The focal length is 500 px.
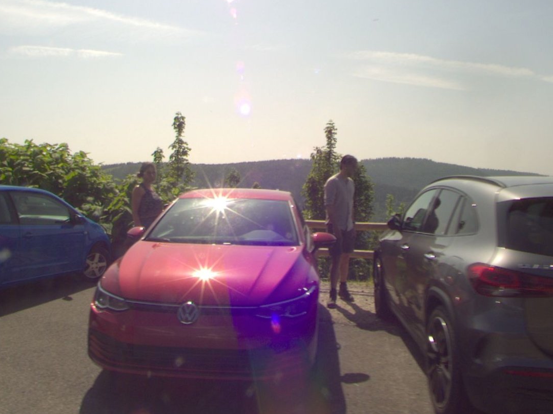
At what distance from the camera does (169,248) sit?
4.28 metres

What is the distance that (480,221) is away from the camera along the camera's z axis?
3240mm

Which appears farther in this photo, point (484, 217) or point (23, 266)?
point (23, 266)

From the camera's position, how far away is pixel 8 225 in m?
6.17

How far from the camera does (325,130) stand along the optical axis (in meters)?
13.6

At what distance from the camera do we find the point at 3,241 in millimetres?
6067

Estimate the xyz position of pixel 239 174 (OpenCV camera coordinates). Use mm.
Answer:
(-1183, -1000, 15682)

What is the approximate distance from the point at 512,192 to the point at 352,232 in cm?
359

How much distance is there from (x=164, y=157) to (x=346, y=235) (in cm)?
1037

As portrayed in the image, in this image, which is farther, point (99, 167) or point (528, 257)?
point (99, 167)

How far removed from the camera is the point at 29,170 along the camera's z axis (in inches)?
415

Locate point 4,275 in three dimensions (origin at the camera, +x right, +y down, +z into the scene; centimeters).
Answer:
(-335, 80, 607)

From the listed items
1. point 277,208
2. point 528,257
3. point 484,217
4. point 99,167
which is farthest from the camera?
point 99,167

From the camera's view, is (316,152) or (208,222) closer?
(208,222)

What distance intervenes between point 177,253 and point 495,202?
7.75ft

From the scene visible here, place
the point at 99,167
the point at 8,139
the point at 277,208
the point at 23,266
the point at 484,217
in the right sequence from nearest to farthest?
the point at 484,217
the point at 277,208
the point at 23,266
the point at 99,167
the point at 8,139

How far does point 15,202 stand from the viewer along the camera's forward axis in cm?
628

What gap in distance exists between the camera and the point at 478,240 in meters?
3.17

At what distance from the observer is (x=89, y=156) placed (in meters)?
10.9

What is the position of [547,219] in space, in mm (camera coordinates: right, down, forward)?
(1564, 66, 3004)

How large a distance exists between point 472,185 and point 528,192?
0.62 m

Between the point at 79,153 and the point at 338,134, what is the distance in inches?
264

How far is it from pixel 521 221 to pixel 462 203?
2.92ft
